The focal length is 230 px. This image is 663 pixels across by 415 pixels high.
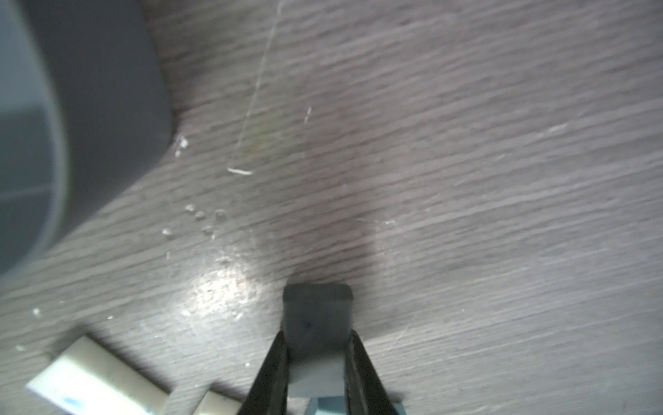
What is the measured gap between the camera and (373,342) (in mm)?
98

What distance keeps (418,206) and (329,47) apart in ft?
0.172

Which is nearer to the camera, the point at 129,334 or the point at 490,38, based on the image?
the point at 490,38

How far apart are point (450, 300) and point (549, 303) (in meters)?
0.041

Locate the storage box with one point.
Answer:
(93, 90)

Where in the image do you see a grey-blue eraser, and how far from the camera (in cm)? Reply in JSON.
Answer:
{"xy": [316, 315], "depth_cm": 8.1}

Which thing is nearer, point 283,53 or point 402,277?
point 283,53

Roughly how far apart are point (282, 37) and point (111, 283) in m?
0.097

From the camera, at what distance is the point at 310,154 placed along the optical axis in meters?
0.072

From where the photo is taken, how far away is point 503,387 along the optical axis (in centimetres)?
11.0

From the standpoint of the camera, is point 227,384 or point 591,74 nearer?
point 591,74

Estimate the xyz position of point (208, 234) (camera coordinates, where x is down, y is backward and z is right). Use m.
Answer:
(0.008, -0.080, -0.038)

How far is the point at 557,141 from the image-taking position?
0.072 m

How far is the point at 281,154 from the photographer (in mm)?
71

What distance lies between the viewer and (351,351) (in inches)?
3.17

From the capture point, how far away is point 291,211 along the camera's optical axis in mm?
78

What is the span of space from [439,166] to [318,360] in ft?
0.246

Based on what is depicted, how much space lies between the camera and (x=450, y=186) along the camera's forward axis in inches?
3.00

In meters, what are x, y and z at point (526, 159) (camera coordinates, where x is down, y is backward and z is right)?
(-0.015, -0.074, 0.066)
